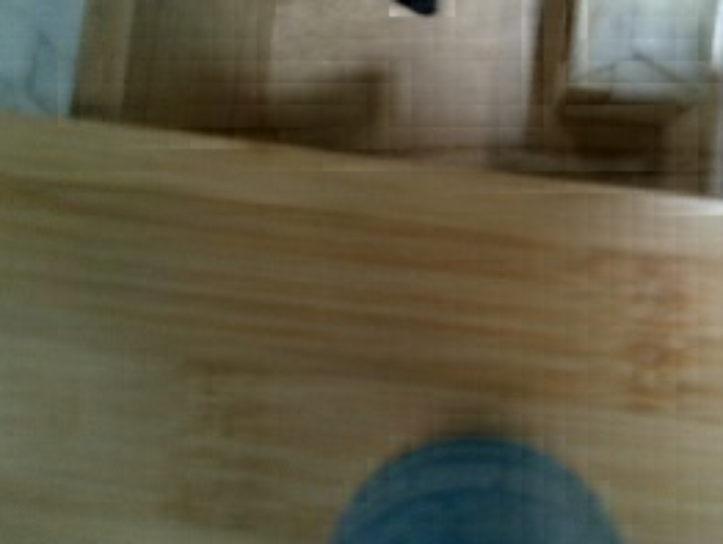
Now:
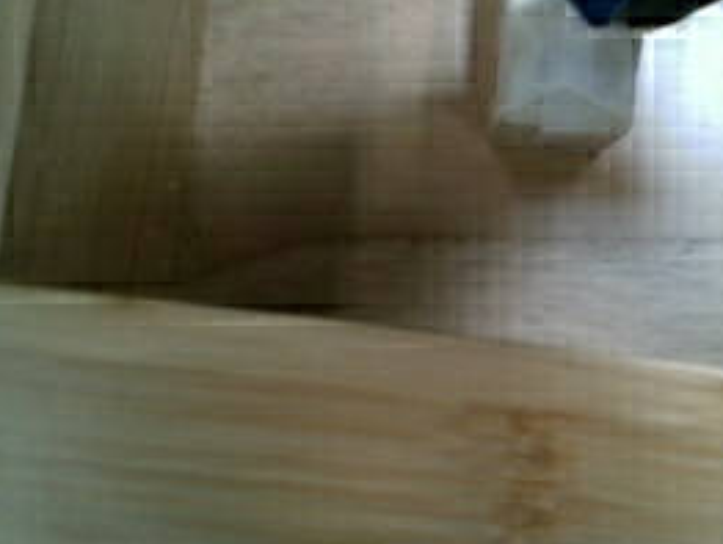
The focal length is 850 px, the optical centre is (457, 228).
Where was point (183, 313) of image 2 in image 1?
[318, 152]
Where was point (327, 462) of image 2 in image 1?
[458, 300]
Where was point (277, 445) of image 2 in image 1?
[409, 283]
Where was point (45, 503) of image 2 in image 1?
[182, 337]
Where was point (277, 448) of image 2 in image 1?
[409, 286]
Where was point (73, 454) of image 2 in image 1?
[210, 289]
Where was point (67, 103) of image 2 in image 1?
out of view
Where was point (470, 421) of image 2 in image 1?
[600, 262]
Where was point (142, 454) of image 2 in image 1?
[277, 289]
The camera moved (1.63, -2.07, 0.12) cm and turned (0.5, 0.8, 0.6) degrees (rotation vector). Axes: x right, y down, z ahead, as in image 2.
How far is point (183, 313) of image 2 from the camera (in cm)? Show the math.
Match in image 1: (318, 152)
Lens distortion: small
Corrected for the turn = (318, 152) rotated by (-0.5, -0.8, -0.6) degrees = (305, 161)
Disparity in y = 161 - 313 = -152 px
Pixels from centre = 161 - 228 = -67 px
Depth = (focal length * move down - pixels from centre * move ahead) / disparity = (850 * (-2.07) - (-67) * 0.12) / (-152) = (-1759.5 - (-8.04)) / (-152) = -1751.46 / (-152) = 11.5 cm
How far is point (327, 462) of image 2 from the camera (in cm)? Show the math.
Match in image 1: (458, 300)
Lens distortion: small
Corrected for the turn = (458, 300) rotated by (-0.5, -0.8, -0.6) degrees = (447, 308)
Disparity in y = 308 - 462 = -154 px
Pixels from centre = 308 - 228 = 80 px
Depth = (focal length * move down - pixels from centre * move ahead) / disparity = (850 * (-2.07) - 80 * 0.12) / (-154) = (-1759.5 - 9.6) / (-154) = -1769.1 / (-154) = 11.5 cm
